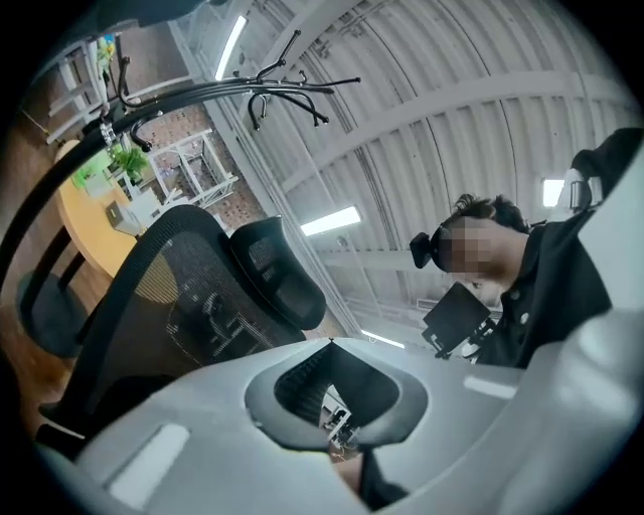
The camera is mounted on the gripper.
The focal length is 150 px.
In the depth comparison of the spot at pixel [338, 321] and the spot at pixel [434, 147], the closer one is the spot at pixel [434, 147].
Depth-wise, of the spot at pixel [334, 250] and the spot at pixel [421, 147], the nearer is the spot at pixel [421, 147].
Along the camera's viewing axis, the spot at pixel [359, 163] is 1.7 m out.
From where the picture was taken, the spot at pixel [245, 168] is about 2.4 m away.
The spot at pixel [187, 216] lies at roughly 0.2 m from the camera.
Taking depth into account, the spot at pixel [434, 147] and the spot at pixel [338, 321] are 4.1 m apart.
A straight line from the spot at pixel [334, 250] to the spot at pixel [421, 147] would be 2.3 m long.
